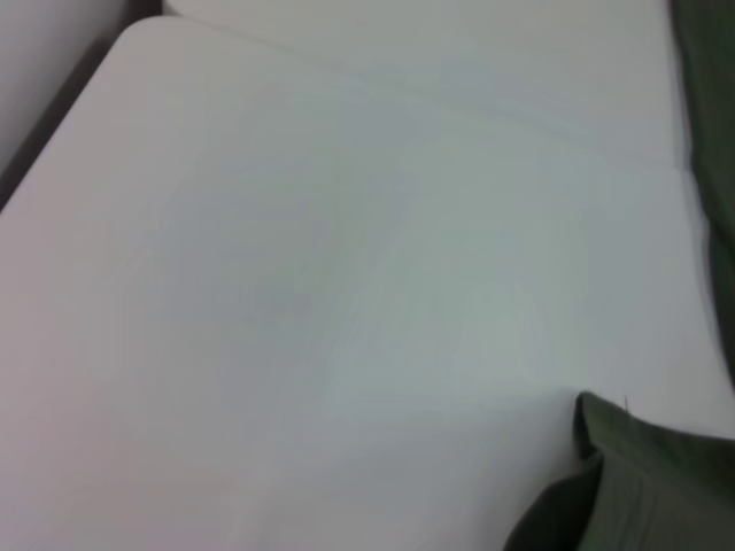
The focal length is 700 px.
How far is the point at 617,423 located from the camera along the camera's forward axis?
295 millimetres

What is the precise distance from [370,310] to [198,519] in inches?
4.32

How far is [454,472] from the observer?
0.887ft

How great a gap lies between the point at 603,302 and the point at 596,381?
44 millimetres

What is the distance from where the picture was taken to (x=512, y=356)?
30.4 centimetres

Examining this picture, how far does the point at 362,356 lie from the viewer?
28.9 centimetres

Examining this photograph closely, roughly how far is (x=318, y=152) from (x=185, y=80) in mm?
78

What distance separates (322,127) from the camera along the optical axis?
0.36 metres

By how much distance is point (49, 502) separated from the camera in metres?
0.23

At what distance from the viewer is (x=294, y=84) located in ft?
1.23

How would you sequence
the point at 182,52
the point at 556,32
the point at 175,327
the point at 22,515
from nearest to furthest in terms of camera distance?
1. the point at 22,515
2. the point at 175,327
3. the point at 182,52
4. the point at 556,32

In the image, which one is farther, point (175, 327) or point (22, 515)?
point (175, 327)

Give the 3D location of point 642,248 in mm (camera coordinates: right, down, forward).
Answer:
(143, -16, 356)

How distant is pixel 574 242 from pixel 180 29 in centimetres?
23.6

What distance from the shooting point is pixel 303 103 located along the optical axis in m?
0.37

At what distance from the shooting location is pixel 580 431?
29.1 cm

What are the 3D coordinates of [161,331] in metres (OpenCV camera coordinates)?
(-0.078, 0.020, 0.277)

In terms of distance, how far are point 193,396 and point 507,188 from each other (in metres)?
0.19

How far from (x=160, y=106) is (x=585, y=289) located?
22.4 centimetres

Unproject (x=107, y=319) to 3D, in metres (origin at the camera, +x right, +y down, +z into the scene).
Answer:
(-0.099, 0.015, 0.276)

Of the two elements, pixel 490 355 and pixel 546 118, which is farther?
pixel 546 118

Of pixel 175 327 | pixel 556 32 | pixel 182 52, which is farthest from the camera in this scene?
pixel 556 32

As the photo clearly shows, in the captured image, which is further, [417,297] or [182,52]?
[182,52]
